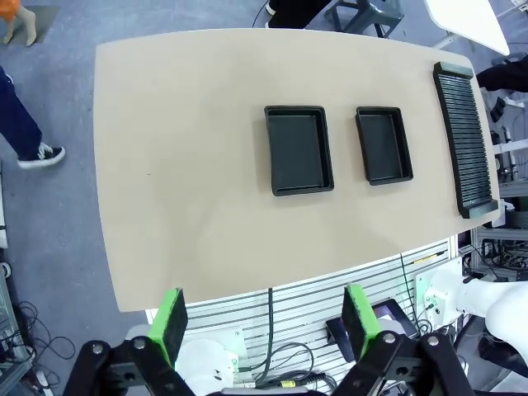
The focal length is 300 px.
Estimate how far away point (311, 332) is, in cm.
79.0
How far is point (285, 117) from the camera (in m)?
0.64
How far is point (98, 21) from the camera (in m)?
1.30
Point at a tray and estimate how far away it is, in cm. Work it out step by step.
Position in the image: (301, 165)
Opposite edges: (295, 107), (303, 193)
Size in pixels = sqrt((303 - 295)^2 + (193 - 107)^2) = 86 px
Physical size ≈ 18.9 cm
Distance from the camera = focal length * physical size / size in pixels = 300 * 18.9 / 86 = 65.9 cm
